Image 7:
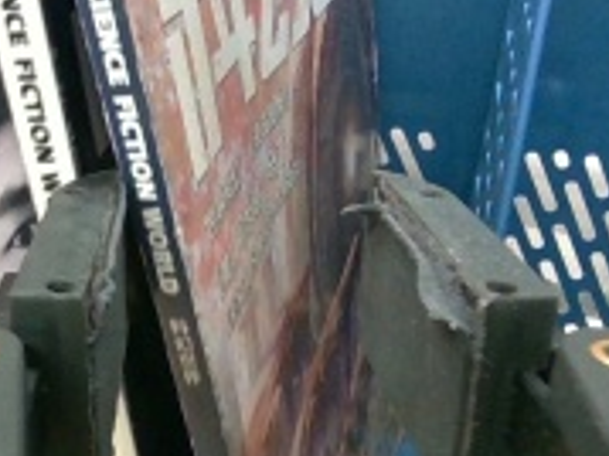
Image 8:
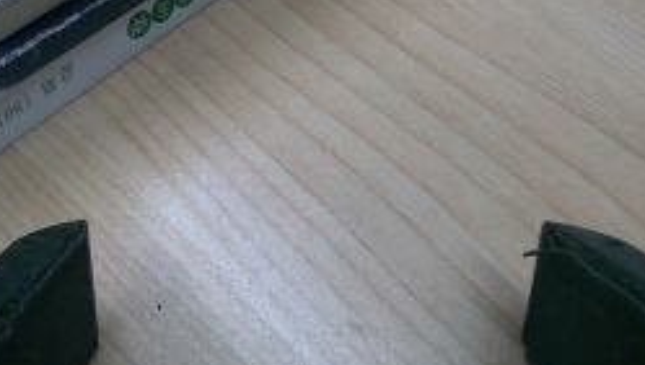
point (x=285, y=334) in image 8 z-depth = 10.1 centimeters
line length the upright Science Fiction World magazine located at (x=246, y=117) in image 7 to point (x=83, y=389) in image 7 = 7.3 centimeters
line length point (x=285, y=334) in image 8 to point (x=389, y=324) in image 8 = 1.9 centimeters
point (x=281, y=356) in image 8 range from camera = 9.8 centimeters
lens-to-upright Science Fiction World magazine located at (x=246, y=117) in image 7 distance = 13.1 centimeters
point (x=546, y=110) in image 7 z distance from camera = 28.8 centimeters
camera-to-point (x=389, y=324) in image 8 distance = 10.3 centimeters
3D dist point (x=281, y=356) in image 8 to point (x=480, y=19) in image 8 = 9.8 centimeters
